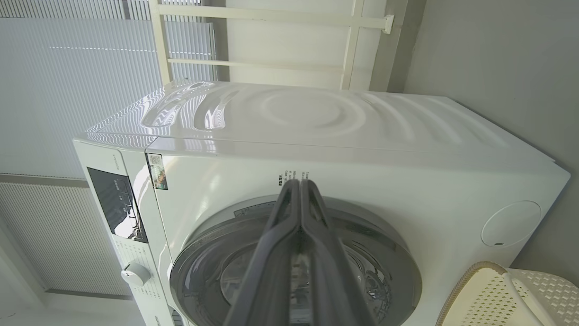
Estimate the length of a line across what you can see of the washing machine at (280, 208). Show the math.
True span ≈ 75.1 cm
Opposite edges: (98, 208), (549, 208)
Apparent span = 549 - 98 = 451 px
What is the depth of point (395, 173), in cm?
37.7
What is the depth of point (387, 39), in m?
0.985
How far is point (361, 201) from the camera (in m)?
0.403
